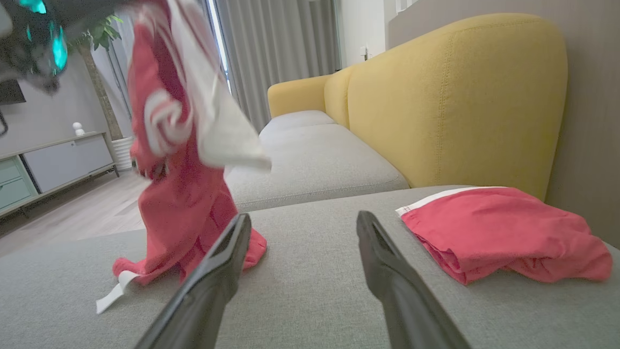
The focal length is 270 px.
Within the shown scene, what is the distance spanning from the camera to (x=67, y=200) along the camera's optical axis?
214.8cm

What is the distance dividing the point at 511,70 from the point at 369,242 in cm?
64.7

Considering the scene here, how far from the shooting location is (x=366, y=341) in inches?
8.18

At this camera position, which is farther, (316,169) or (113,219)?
(113,219)

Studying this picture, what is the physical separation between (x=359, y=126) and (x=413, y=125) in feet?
2.24

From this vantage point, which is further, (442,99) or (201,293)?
(442,99)

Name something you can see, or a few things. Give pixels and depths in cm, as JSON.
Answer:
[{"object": "yellow backrest", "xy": [455, 92], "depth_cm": 57.3}]

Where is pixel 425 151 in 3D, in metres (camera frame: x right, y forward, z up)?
(0.277, 0.652, 0.055)

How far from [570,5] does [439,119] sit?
0.35 m

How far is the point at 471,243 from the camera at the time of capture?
25.7cm

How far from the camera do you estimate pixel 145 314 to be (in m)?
0.26

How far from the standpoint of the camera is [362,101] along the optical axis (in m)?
1.25

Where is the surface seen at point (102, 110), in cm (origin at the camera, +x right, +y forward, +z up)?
(-240.7, 300.2, 74.6)

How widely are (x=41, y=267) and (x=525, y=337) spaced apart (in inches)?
25.05

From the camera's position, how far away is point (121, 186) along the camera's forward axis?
2.35m

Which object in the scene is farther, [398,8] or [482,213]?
[398,8]

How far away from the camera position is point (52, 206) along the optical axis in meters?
2.02

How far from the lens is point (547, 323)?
0.21 meters
